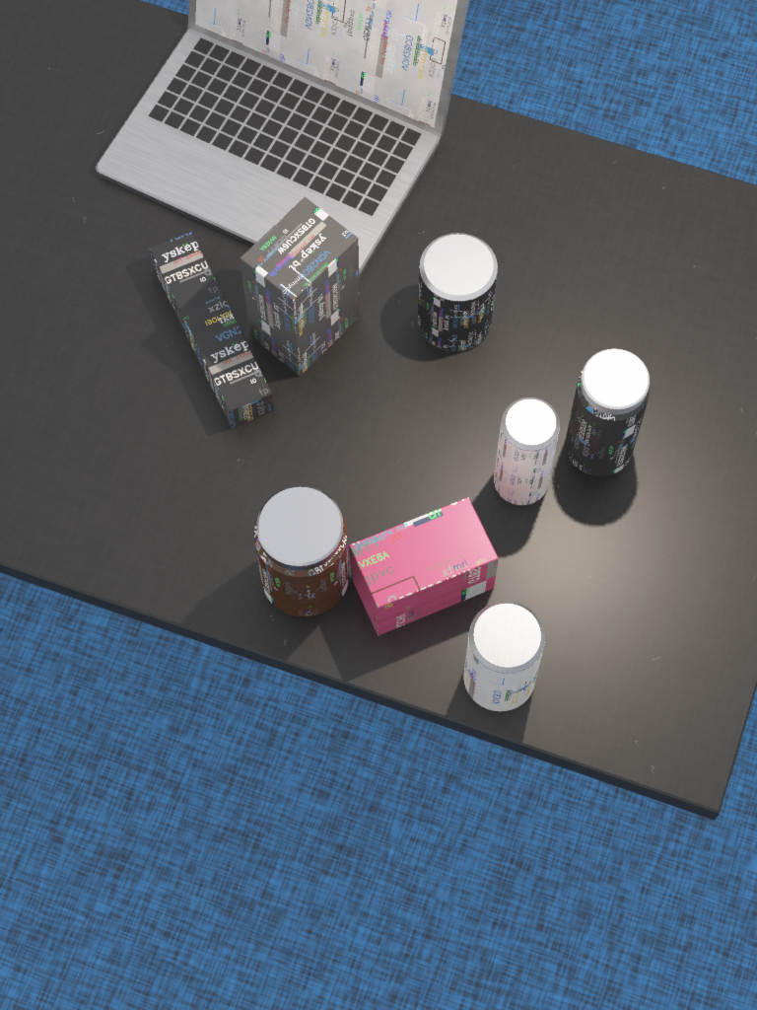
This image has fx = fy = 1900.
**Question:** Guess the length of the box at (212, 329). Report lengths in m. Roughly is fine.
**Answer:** 0.2

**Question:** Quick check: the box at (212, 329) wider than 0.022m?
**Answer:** Yes

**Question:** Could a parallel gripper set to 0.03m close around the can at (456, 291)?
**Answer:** No

